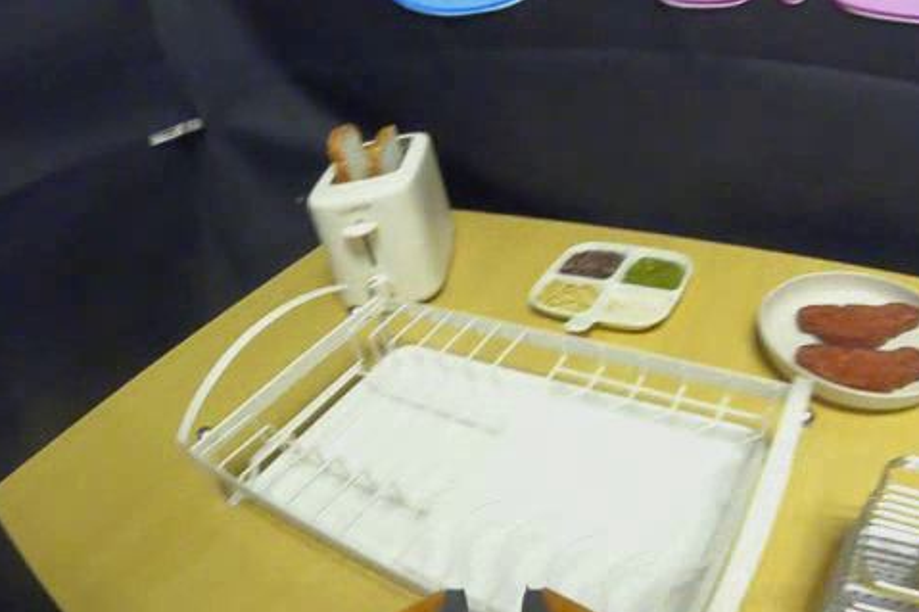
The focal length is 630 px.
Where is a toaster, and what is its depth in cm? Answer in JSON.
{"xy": [380, 215], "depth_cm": 61.7}
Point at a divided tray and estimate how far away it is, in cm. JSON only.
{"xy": [611, 284], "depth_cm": 65.9}
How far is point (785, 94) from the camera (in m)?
0.636
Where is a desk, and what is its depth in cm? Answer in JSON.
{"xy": [179, 570], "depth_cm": 41.6}
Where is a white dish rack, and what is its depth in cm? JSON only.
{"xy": [505, 457], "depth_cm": 47.3}
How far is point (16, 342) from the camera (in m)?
0.813
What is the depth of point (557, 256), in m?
0.762
